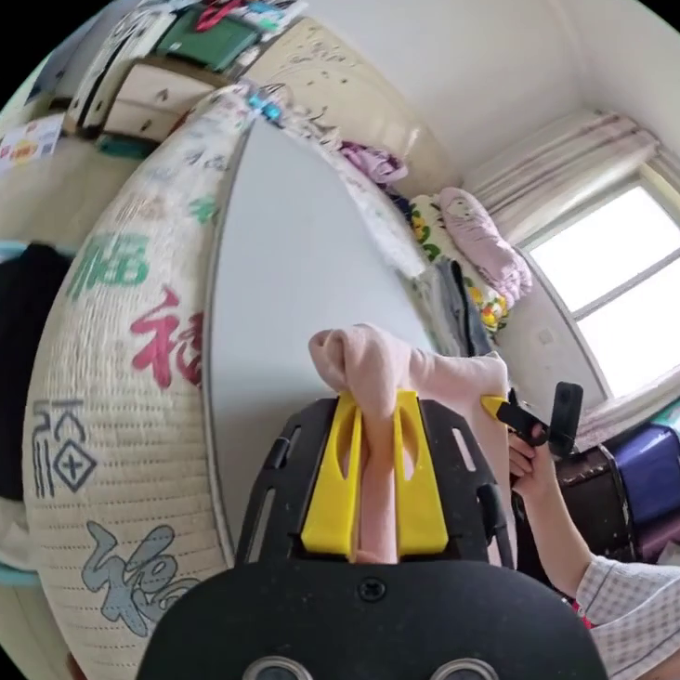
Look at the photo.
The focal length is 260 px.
Prompt: In this picture, how far from the camera is pixel [450, 241]?
Response: Judging by eye, pixel [450, 241] is 1604 mm from the camera.

Prompt: How far does pixel [185, 508] lie from the point of view of this shot?
Response: Pixel [185, 508] has a depth from the camera of 159 mm.

Prompt: Where along the depth axis is pixel [476, 254], counting from the camera?
Response: Pixel [476, 254] has a depth from the camera of 1444 mm.

Prompt: What depth does the camera see pixel [330, 270] at?
Response: Seen from the camera, pixel [330, 270] lies at a depth of 519 mm.

